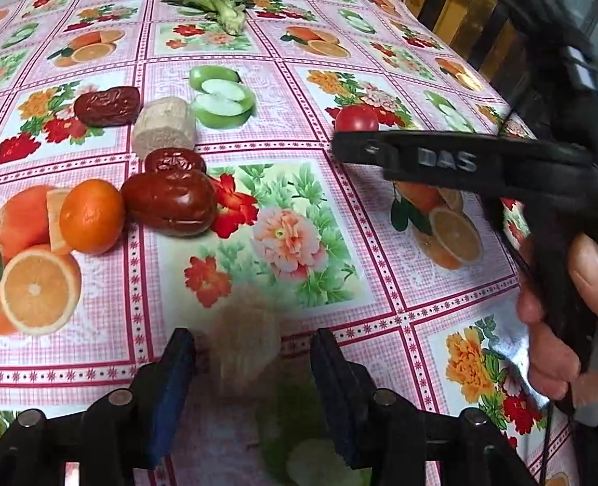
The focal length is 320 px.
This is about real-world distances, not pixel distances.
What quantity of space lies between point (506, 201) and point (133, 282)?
297 millimetres

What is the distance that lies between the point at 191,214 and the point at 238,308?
0.148 ft

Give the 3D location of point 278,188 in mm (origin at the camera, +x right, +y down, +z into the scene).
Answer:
(-11, -31, 178)

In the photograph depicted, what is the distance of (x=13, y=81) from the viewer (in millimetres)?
180

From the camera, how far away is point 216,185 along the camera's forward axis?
0.168 m

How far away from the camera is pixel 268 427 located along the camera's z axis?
11.2 centimetres

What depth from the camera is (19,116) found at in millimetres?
161

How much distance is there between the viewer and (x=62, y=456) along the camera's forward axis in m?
0.053

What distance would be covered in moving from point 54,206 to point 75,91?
12.2 centimetres

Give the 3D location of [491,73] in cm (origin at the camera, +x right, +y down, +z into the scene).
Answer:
(103.3, -86.8, 126.6)

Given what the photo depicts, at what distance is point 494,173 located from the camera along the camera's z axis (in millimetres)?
88

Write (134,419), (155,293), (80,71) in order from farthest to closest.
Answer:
(80,71) → (155,293) → (134,419)

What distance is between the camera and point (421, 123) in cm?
26.7

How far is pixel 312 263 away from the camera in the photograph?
0.517 feet

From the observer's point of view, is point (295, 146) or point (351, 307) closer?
point (351, 307)

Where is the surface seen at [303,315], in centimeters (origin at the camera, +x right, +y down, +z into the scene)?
(0.2, 3.3, 14.2)

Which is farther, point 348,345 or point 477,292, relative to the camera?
point 477,292

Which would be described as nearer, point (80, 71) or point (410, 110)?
point (80, 71)

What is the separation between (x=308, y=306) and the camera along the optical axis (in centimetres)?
14.5

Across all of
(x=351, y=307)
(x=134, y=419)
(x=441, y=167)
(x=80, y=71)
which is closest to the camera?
(x=134, y=419)

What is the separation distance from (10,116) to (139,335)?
216 millimetres

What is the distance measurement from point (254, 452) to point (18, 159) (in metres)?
0.217

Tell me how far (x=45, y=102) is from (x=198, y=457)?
0.263 meters
